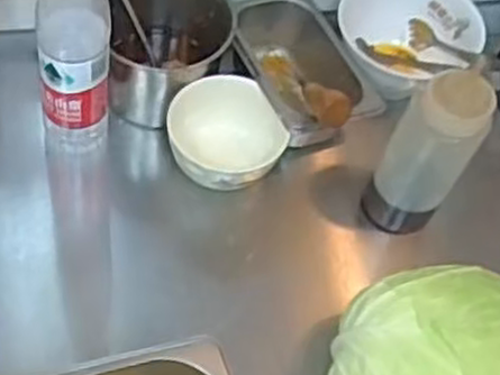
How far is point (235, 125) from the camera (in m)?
0.73
